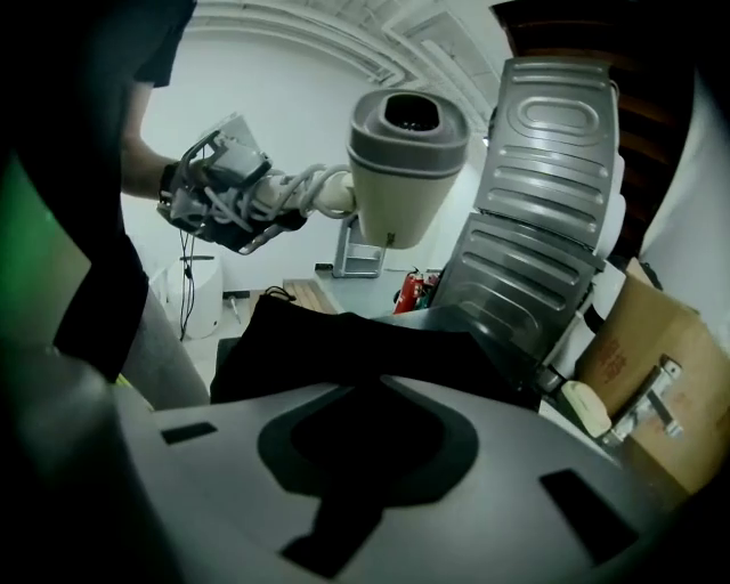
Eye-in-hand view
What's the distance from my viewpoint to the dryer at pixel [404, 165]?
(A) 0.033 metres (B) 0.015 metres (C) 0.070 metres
C
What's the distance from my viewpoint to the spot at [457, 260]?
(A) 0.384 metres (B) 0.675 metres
B
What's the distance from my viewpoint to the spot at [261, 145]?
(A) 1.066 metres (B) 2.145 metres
A
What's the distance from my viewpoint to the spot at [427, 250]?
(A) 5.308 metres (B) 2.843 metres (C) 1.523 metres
B
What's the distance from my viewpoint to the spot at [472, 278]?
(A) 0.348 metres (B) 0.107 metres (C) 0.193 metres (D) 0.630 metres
D
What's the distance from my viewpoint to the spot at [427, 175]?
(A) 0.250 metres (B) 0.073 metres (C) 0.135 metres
B
